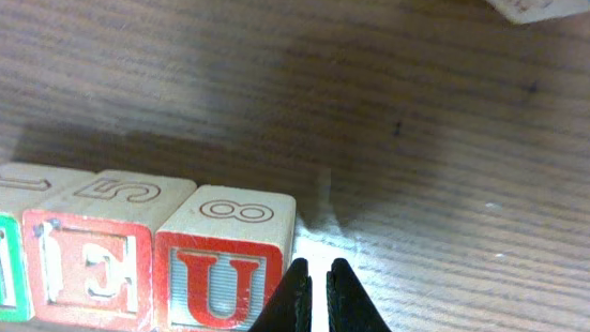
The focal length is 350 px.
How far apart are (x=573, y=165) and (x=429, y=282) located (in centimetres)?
5.6

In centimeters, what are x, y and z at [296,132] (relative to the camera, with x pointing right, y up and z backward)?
(0.0, 1.0, -10.2)

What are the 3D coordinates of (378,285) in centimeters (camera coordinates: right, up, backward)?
(2.8, -3.9, -11.4)

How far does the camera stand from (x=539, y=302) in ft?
0.36

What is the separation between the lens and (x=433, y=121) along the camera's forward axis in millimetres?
97

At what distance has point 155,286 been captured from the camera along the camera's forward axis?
0.09 metres

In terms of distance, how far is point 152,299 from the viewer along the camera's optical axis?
8.7cm

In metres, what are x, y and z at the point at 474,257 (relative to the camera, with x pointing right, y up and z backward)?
(0.057, -0.029, -0.108)

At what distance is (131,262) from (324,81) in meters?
0.07

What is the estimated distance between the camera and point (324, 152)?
10.3 cm

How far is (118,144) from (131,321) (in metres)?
0.05

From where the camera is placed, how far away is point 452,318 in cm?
11.6

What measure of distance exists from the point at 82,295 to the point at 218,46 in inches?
2.83

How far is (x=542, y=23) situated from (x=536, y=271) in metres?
0.08

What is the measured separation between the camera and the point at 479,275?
0.11 m

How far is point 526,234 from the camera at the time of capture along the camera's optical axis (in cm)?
10.4

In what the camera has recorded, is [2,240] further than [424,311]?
No

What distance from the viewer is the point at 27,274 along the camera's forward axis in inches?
3.49

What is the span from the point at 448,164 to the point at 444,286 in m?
0.04

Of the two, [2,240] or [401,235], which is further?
[401,235]
